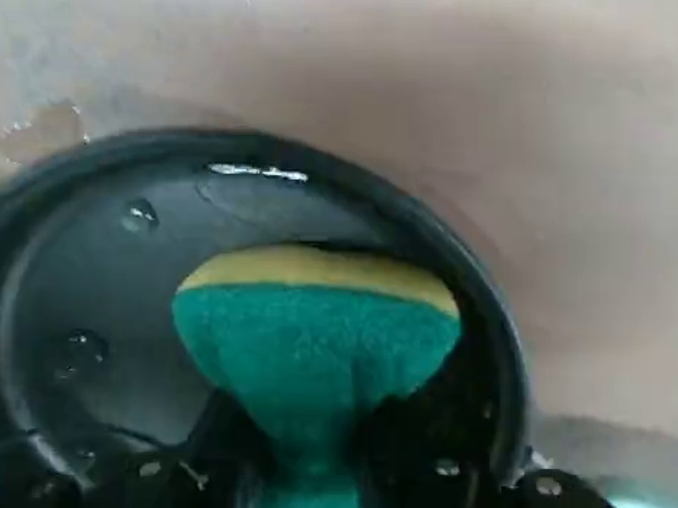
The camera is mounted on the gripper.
Question: Find a black pan. Give the pixel, then the depth in m.
Answer: x=90, y=306, 0.17 m

Question: In the actual world, point x=465, y=227 is how far from point x=289, y=471, in m? No need to be exact.
Answer: 0.08

Question: which of point x=41, y=430 and the sponge seen at x=316, y=323 does the camera see from farther away
Answer: point x=41, y=430

